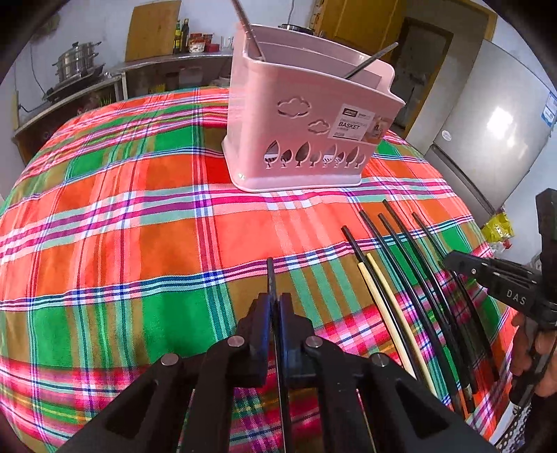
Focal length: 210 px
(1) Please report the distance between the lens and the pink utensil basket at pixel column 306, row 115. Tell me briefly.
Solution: The camera is 135mm from the pink utensil basket at pixel column 306, row 115.
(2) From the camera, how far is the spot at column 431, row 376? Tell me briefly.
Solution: It's about 111mm away.
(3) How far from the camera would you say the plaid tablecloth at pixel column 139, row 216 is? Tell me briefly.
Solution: Looks like 140mm.
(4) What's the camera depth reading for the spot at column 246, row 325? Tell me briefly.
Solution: Approximately 91mm.
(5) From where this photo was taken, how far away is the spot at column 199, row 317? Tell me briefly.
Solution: Estimated at 114mm.
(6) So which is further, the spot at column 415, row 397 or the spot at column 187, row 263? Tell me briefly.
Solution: The more distant is the spot at column 187, row 263.
